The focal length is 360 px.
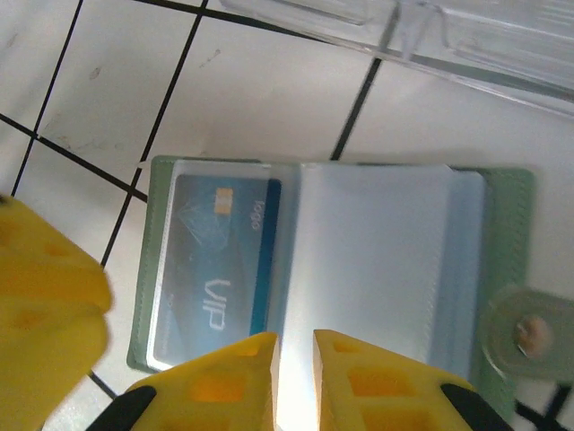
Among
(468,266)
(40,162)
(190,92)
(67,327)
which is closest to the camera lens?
(67,327)

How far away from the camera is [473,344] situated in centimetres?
11.2

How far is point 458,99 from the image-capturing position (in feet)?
0.417

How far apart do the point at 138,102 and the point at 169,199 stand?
0.063 m

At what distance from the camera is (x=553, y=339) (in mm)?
107

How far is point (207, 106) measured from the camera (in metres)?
0.173

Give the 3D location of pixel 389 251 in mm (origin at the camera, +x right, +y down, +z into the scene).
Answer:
(36, 11, 123)

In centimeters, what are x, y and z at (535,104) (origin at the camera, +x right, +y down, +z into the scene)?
(8.3, -3.8, 11.7)

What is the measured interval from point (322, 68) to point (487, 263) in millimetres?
100

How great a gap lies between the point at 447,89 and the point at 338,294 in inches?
3.35

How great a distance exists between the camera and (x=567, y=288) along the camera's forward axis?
11.0 cm

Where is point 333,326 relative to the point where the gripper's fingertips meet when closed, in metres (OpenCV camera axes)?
(0.015, 0.004, 0.035)

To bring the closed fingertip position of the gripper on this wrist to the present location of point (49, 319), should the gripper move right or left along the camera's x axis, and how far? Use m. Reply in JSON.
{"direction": "left", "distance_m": 0.052}

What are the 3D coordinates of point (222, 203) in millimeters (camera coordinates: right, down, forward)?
(-28, -7, 156)

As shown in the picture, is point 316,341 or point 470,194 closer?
point 316,341

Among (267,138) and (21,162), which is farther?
(21,162)

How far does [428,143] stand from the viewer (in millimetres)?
130

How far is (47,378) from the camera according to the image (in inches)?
2.84

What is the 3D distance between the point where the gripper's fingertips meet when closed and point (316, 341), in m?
0.014

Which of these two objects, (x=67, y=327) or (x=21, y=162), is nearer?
(x=67, y=327)

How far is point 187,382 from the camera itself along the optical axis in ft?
0.219

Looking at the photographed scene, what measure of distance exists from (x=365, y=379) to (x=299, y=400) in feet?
0.234

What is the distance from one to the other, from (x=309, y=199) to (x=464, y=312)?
6.7cm

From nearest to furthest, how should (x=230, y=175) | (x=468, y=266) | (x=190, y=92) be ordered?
(x=468, y=266)
(x=230, y=175)
(x=190, y=92)

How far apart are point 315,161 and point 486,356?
9.2 centimetres

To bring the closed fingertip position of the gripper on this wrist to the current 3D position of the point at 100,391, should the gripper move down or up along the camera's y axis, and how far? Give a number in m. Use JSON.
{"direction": "down", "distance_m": 0.057}

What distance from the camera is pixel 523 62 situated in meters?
0.120
